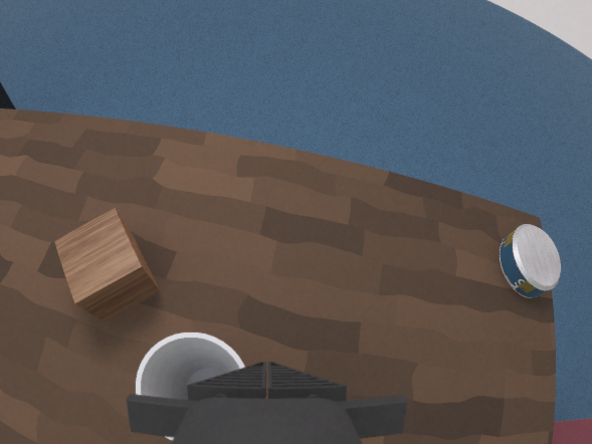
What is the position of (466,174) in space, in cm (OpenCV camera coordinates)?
(85.2, -23.8, 153.4)

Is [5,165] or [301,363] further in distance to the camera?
[5,165]

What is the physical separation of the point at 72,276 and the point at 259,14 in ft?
7.774

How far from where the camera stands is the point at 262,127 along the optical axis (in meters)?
1.496

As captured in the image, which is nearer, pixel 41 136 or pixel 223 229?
pixel 223 229

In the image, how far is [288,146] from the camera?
1.456 metres

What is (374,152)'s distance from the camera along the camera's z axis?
150.7cm

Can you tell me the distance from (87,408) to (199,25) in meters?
2.283

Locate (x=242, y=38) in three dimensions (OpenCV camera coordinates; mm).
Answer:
(-313, -1135, 1867)

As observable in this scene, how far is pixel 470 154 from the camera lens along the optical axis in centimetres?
161.3

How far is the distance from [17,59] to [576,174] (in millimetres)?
3989

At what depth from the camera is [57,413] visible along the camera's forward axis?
215 millimetres

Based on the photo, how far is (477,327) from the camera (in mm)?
309

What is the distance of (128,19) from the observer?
1.932 metres

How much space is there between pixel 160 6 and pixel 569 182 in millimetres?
3097

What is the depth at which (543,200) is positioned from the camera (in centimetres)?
155.0

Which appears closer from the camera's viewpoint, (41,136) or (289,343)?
(289,343)
